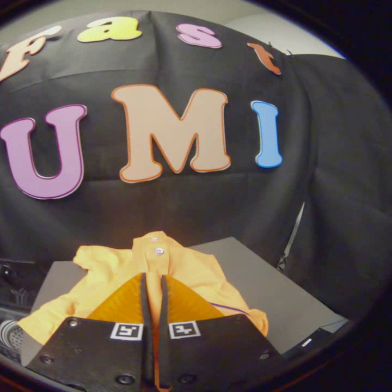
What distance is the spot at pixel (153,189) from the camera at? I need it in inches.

19.5 inches.

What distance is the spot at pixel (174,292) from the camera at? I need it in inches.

4.1 inches.

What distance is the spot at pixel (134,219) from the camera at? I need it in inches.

19.8 inches.

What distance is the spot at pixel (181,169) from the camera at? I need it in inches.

19.7 inches.

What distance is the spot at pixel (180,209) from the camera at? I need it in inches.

21.5 inches.

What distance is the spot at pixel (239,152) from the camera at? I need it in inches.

21.9 inches.

